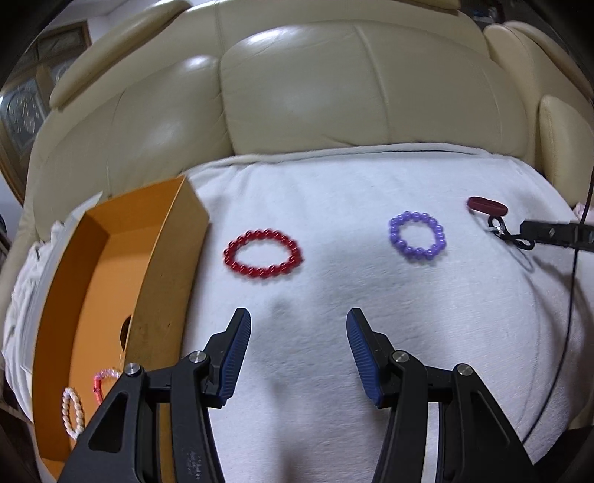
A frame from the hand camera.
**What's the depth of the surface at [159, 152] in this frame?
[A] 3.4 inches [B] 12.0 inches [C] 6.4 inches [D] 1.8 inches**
B

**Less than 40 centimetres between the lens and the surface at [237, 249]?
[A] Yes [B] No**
A

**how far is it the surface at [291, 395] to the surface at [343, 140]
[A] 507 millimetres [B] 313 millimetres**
B

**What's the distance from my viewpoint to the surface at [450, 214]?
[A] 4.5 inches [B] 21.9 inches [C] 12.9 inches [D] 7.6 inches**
D

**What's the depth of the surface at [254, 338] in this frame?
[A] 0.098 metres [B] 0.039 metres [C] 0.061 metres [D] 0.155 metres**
D

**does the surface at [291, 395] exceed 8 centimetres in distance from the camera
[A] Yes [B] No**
A

